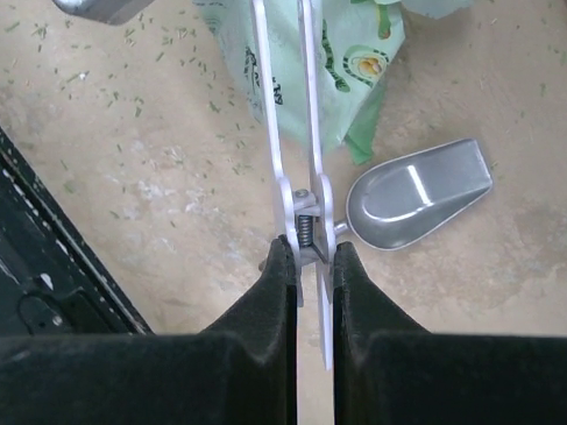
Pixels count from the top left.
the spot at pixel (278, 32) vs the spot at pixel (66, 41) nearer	The spot at pixel (278, 32).
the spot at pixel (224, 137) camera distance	451 millimetres.
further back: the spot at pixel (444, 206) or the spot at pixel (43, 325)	The spot at pixel (43, 325).
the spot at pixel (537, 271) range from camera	459 millimetres.
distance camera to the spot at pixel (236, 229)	471 millimetres.
